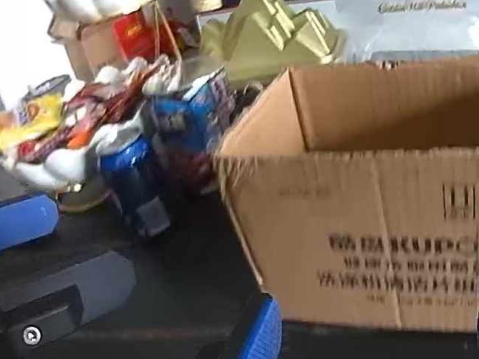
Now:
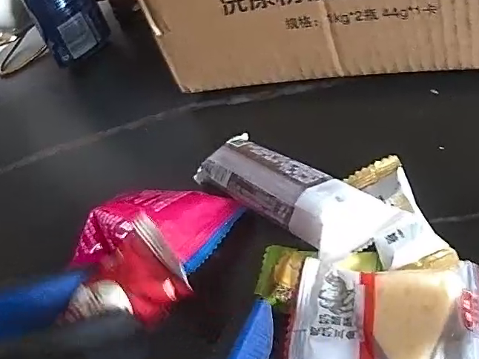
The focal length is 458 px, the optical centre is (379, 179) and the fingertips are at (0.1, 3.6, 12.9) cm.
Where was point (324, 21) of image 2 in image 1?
[394, 301]
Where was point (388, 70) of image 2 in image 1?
[433, 329]
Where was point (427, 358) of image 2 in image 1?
out of view
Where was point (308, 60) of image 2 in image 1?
[378, 318]
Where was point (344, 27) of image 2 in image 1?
[408, 306]
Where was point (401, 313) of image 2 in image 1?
out of view
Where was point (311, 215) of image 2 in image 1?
out of view
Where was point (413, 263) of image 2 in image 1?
out of view
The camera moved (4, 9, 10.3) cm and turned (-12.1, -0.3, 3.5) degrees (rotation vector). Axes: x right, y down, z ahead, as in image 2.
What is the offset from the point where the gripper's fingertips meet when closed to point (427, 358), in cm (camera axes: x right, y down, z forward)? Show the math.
In image 1: out of view, so can't triangulate
Estimated depth ~ 12.2 cm
Right of the camera ~ 1.4 cm
Down from the camera ~ 5.1 cm
From the fingertips = (right, down, depth) - fingertips = (1.4, 5.1, 12.2) - (0.1, 3.6, 12.9) = (1.3, 1.5, -0.7) cm
Between the fingers? maybe
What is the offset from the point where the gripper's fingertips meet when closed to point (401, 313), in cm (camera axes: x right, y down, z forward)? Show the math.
In image 1: out of view, so can't triangulate
Estimated depth ~ 13.0 cm
Right of the camera = (x - centre x) * depth / focal length = (401 - 379) * 13.0 / 458 = 0.6 cm
Down from the camera = (y - centre y) * depth / focal length = (313 - 179) * 13.0 / 458 = 3.8 cm
From the fingertips = (right, down, depth) - fingertips = (0.6, 3.8, 13.0) - (0.1, 3.6, 12.9) = (0.5, 0.2, 0.1) cm
Between the fingers? yes
